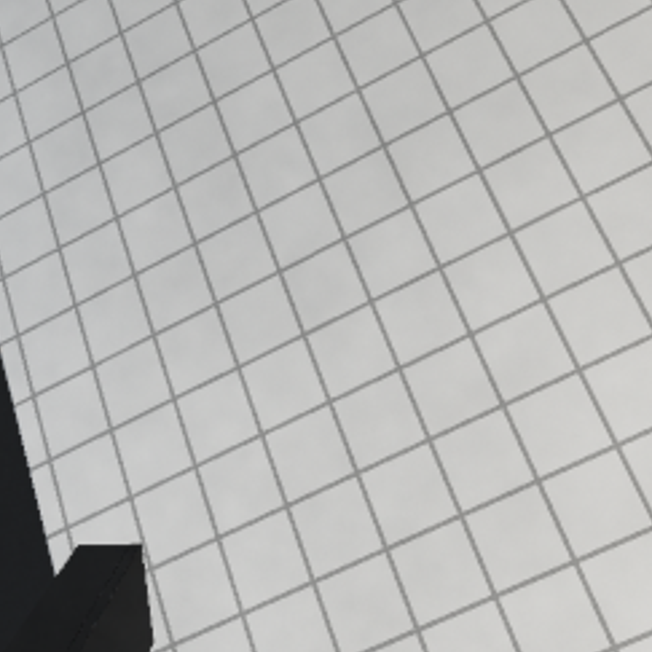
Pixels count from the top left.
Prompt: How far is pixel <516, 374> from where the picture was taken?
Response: Approximately 35.5 cm.

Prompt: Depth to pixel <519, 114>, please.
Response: Approximately 38.9 cm.

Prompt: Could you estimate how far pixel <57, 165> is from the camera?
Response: Approximately 47.4 cm.

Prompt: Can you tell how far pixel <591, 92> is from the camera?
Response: Approximately 38.0 cm.

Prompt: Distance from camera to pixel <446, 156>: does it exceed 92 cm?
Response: No.

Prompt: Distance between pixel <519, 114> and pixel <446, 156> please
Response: Approximately 3.9 cm.

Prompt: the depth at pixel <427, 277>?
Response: Approximately 38.2 cm.

